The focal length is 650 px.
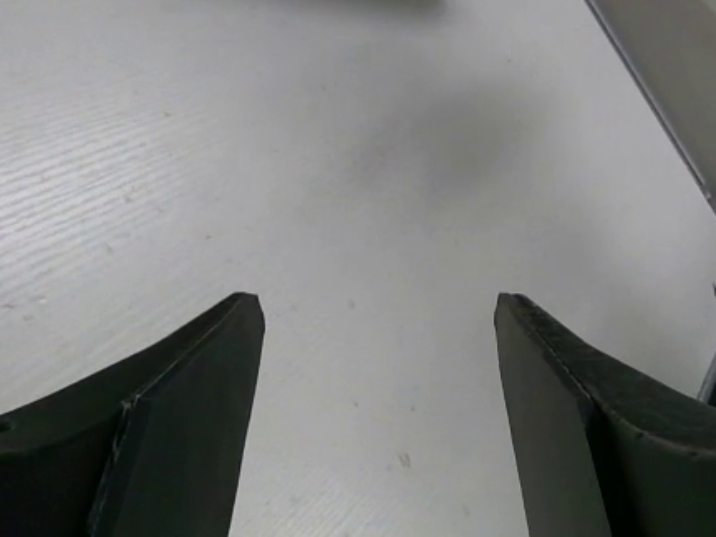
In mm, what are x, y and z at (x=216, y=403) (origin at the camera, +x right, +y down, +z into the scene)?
(-25, 23, 116)

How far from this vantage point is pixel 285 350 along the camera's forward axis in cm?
31.3

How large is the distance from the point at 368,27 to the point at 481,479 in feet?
0.937

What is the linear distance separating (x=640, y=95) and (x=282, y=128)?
1.402 feet

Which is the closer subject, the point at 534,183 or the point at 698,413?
the point at 698,413

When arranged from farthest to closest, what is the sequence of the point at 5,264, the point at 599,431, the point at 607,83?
the point at 607,83 > the point at 5,264 > the point at 599,431

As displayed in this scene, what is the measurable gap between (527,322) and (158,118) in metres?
0.244

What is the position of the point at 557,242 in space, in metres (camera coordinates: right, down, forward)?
(0.145, -0.019, 0.461)

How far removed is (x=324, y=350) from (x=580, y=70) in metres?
0.389

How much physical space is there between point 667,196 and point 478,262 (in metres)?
0.281

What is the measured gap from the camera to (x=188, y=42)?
33.3 centimetres

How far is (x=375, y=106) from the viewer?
0.396m

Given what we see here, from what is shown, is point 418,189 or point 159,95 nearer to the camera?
point 159,95

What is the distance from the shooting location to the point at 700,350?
53.0cm

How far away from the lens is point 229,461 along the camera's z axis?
12.6 centimetres

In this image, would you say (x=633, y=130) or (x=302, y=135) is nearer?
(x=302, y=135)

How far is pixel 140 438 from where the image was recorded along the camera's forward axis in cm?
8.5

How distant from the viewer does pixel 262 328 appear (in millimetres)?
156

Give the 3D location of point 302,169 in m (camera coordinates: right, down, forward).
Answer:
(-0.030, -0.053, 0.350)

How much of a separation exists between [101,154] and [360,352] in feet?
0.506

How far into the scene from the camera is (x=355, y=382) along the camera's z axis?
32.9 centimetres

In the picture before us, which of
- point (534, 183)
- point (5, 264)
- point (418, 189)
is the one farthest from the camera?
point (534, 183)

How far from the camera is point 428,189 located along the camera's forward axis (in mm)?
402
